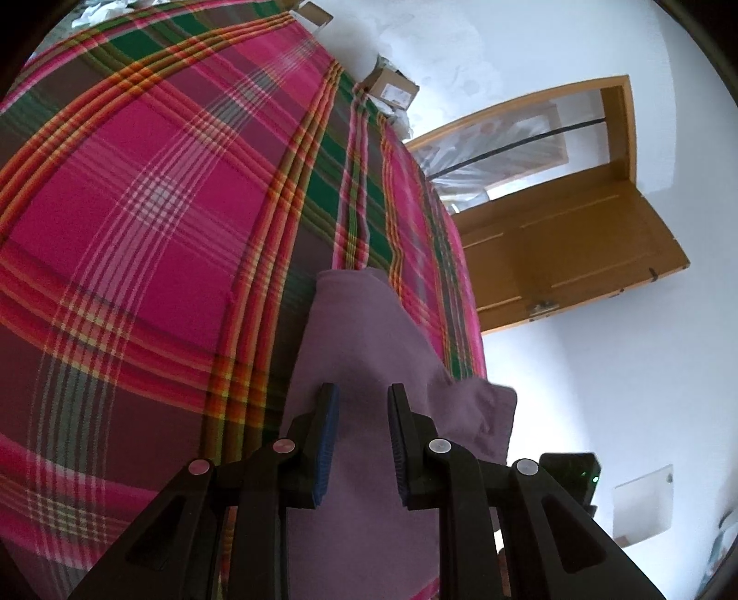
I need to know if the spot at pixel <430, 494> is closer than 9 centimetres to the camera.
Yes.

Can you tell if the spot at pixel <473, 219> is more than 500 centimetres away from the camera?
No.

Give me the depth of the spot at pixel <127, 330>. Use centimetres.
Approx. 7.8 centimetres.

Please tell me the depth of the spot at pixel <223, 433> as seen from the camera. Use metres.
Approx. 0.102 metres.

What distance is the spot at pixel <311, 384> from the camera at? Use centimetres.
Approx. 12.3 centimetres.

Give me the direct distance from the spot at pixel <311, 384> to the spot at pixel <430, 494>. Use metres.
Approx. 0.076 metres.

